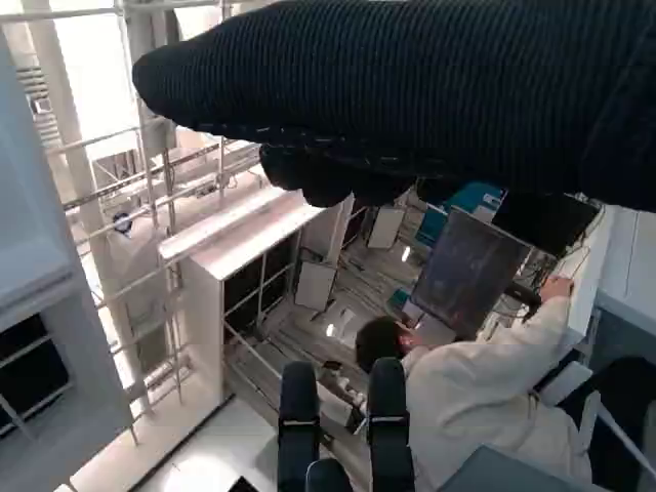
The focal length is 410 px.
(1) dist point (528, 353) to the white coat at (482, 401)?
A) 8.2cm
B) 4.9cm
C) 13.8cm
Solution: C
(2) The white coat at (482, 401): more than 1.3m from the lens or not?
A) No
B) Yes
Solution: A
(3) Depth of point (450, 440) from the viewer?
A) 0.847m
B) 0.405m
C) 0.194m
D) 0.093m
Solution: A
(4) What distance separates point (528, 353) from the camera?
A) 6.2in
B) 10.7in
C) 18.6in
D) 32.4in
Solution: D
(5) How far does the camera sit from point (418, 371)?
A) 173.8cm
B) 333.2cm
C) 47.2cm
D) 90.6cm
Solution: D
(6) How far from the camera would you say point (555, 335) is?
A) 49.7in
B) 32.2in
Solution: B
